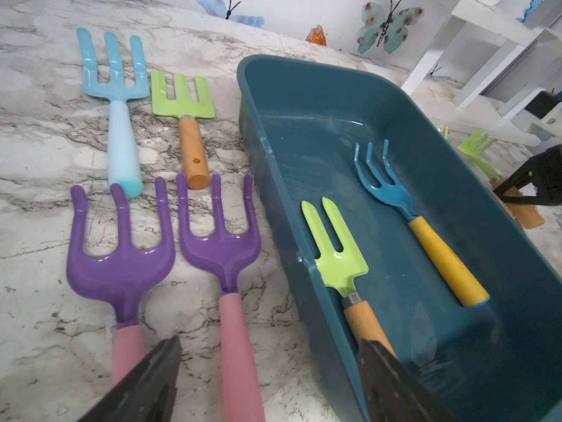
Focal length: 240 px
To stack the yellow handle at [469, 292] on top of the wooden handle at [195, 167], which way across the picture must the yellow handle at [469, 292] be moved, right or left?
left
If you stood opposite the camera facing the lens, which side is the wooden handle at [195, 167] on, right or left?
right
Which direction of camera yaw, left or right, would bring the yellow handle at [469, 292] closer to the middle of the image?
right
